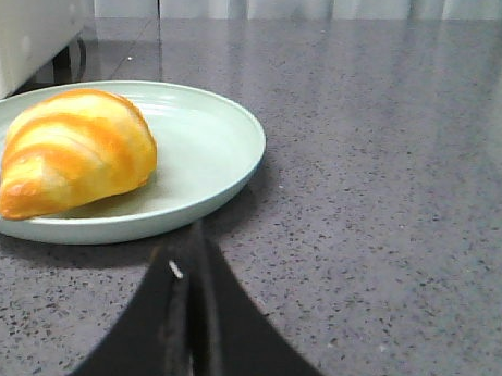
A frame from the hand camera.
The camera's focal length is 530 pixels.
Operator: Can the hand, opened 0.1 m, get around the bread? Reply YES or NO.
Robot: YES
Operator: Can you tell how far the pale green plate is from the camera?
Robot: 0.368 m
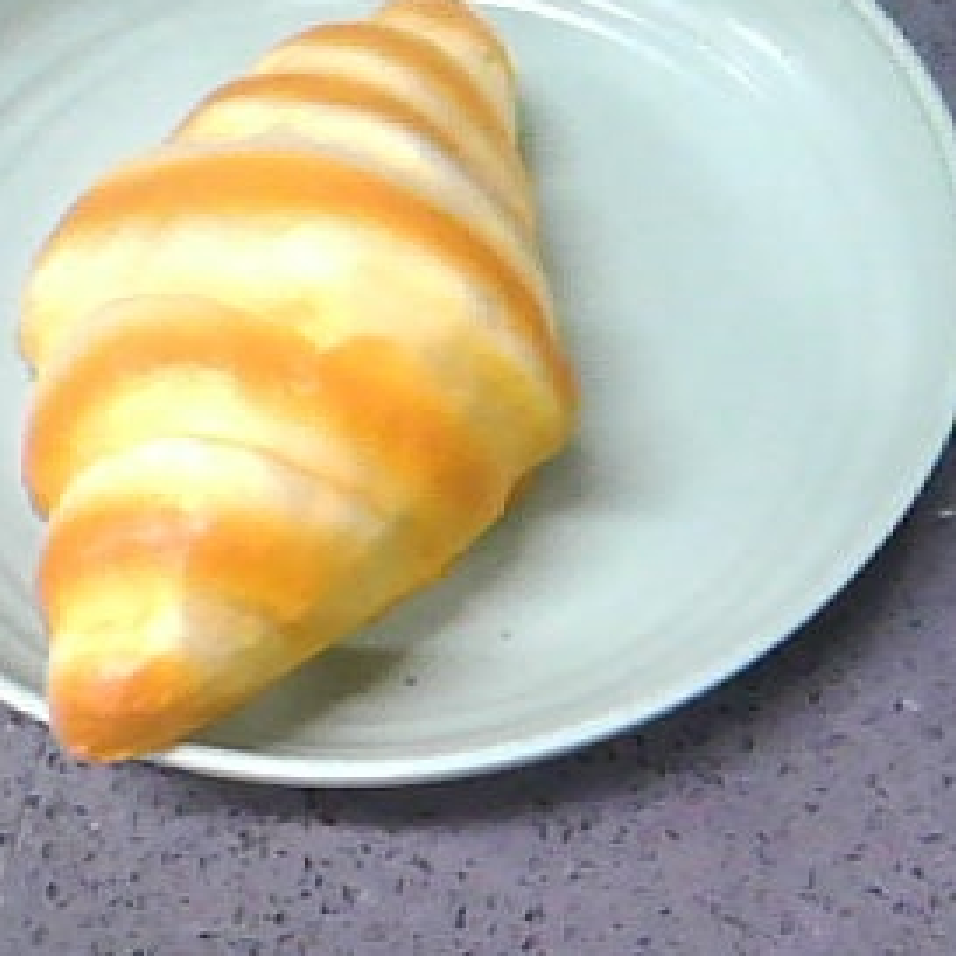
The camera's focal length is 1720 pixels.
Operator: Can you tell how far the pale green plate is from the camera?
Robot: 0.310 m
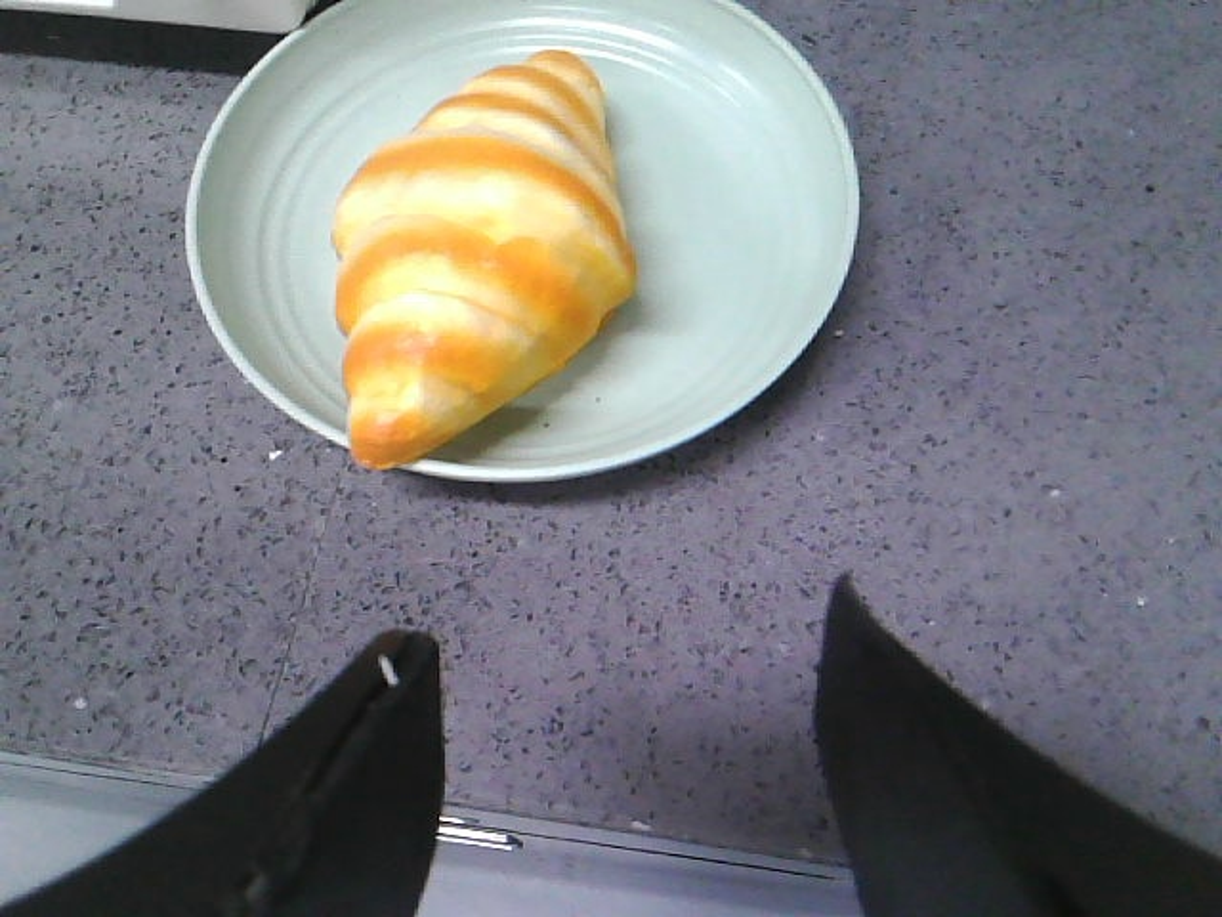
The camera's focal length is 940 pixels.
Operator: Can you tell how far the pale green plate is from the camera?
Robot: 0.316 m
